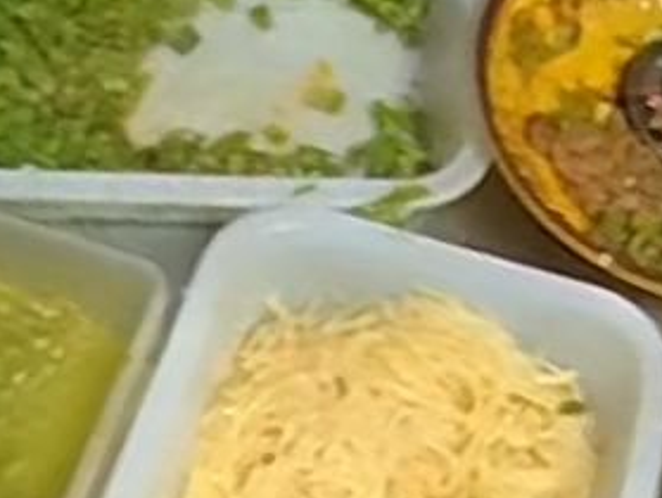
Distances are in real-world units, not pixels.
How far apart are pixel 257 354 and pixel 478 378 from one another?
0.097 m

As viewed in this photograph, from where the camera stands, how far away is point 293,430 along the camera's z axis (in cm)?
66.2

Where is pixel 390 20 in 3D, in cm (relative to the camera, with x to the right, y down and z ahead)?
(3.2, -12.2, 83.0)

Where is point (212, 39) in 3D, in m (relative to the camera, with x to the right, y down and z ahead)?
(-0.064, -0.113, 0.837)

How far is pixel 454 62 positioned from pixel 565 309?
149 mm

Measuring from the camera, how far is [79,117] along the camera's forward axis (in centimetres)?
78.0

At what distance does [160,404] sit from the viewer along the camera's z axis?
650 mm

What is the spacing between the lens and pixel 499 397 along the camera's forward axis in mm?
692

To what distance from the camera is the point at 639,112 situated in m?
0.782

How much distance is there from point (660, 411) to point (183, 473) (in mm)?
199

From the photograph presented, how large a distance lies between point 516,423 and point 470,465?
0.032 meters

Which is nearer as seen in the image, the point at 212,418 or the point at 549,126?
the point at 212,418

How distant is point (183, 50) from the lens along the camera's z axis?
82.8 cm

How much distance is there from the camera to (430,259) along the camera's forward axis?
0.697 metres

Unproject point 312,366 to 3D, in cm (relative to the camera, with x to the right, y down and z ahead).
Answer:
(-0.8, 5.1, 68.1)

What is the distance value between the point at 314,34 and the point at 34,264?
0.697 ft

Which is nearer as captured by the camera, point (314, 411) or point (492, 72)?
point (314, 411)

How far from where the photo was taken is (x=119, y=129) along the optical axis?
0.779 m

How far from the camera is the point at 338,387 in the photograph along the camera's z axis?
67.4 centimetres

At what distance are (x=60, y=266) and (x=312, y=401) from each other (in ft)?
0.480

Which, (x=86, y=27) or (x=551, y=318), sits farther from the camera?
(x=86, y=27)
